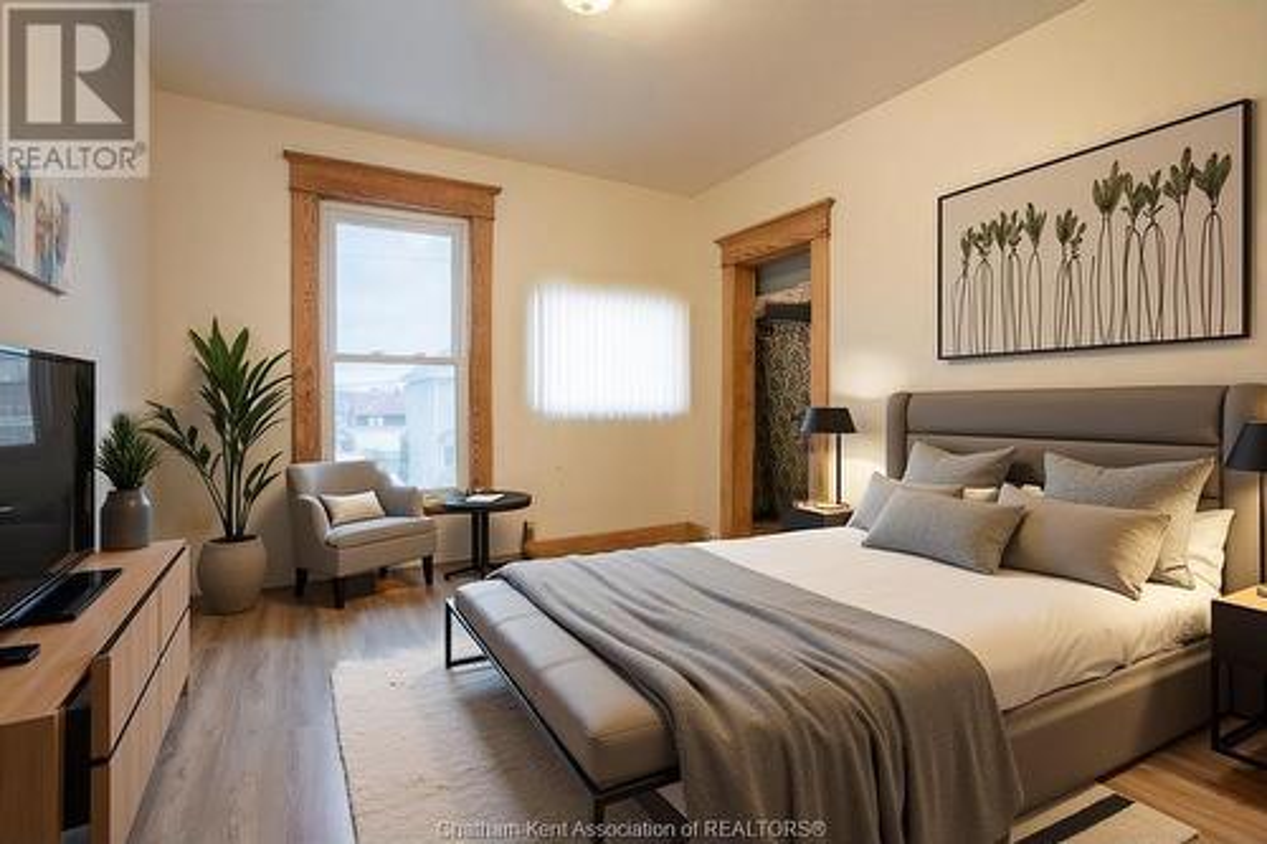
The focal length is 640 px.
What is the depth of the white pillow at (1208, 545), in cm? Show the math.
Opposite edges: (1215, 508), (1202, 587)
Real size ≈ 29.4 cm
Apparent size = √((1215 − 1202)² + (587 − 508)²) = 80 px
Distance from the camera = focal length × real size ÷ apparent size = 640 × 29.4 ÷ 80 = 235.2 cm
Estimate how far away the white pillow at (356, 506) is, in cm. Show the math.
Opposite edges: (325, 511), (380, 501)
Real size ≈ 33.7 cm
Apparent size = √((380 − 325)² + (511 − 501)²) = 56 px
Distance from the camera = focal length × real size ÷ apparent size = 640 × 33.7 ÷ 56 = 385.1 cm
